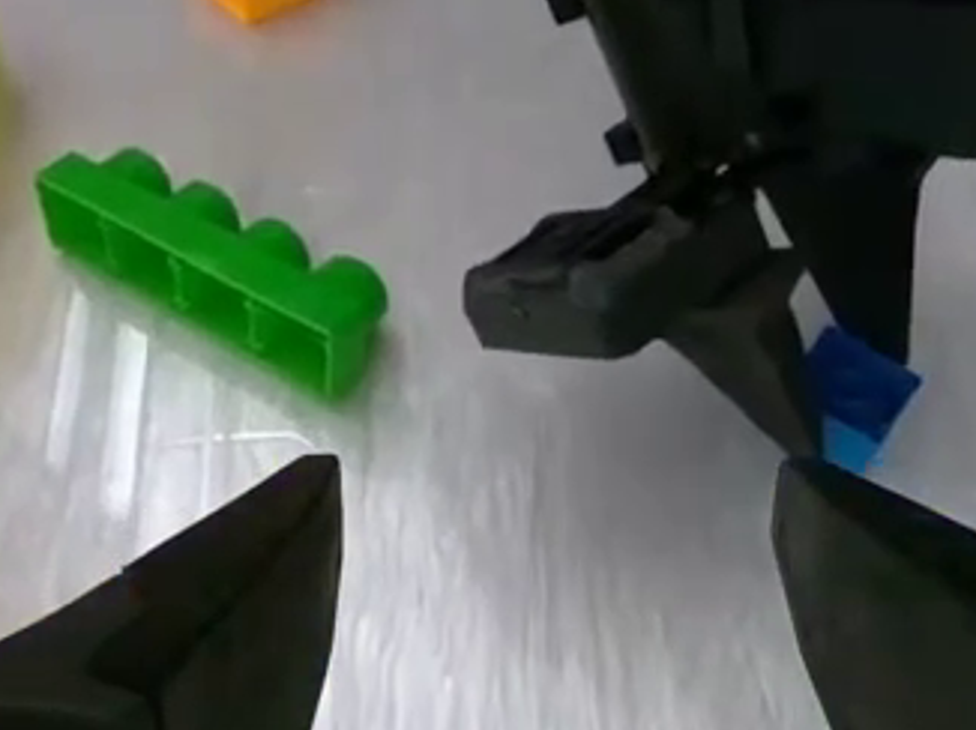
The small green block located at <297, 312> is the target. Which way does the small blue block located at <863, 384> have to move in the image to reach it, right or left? left
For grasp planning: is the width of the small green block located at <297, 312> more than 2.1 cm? Yes.
